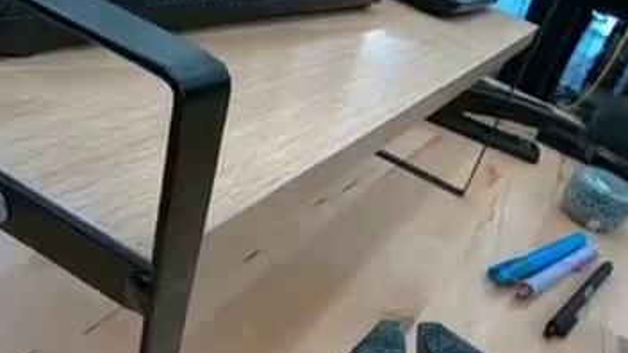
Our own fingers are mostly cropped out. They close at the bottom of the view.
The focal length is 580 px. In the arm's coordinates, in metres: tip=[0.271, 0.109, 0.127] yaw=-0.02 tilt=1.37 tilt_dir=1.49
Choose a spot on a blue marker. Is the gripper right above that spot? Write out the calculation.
Blue marker: at (539, 257)
Where the gripper would land: below the image
Error right in the image ≈ 0.162 m
Error up in the image ≈ 0.276 m
Image right, in the arm's axes = (cos(yaw), sin(yaw)) = (cos(-0.02), sin(-0.02)) = (1.000, -0.020)
Image up, in the arm's axes = (-sin(yaw), cos(yaw)) = (0.020, 1.000)
Move = error right × image right + error up × image up = 0.162 × (1.000, -0.020) + 0.276 × (0.020, 1.000) = (0.168, 0.273) m
New position = tip + move = (0.271, 0.109) + (0.168, 0.273) = (0.439, 0.382) m
Length of the move = √(0.168² + 0.273²) = 0.321 m
Lined up (within 0.02 m)? 0.321 ≥ 0.02, so no
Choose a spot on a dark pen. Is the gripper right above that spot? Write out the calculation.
Dark pen: at (577, 298)
Where the gripper would land: below the image
Error right in the image ≈ 0.182 m
Error up in the image ≈ 0.241 m
Image right, in the arm's axes = (cos(yaw), sin(yaw)) = (cos(-0.02), sin(-0.02)) = (1.000, -0.020)
Image up, in the arm's axes = (-sin(yaw), cos(yaw)) = (0.020, 1.000)
Move = error right × image right + error up × image up = 0.182 × (1.000, -0.020) + 0.241 × (0.020, 1.000) = (0.187, 0.237) m
New position = tip + move = (0.271, 0.109) + (0.187, 0.237) = (0.458, 0.346) m
Length of the move = √(0.187² + 0.237²) = 0.302 m
Lined up (within 0.02 m)? 0.302 ≥ 0.02, so no
